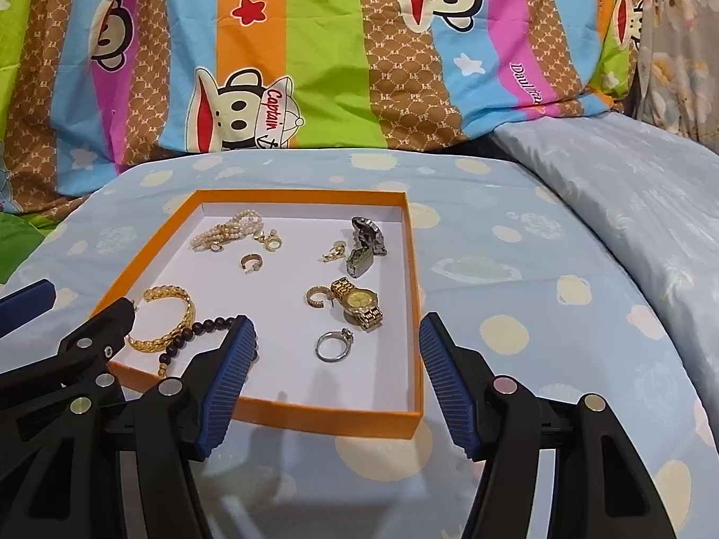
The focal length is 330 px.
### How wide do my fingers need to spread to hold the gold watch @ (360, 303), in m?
0.023m.

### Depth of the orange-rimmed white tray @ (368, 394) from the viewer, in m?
0.166m.

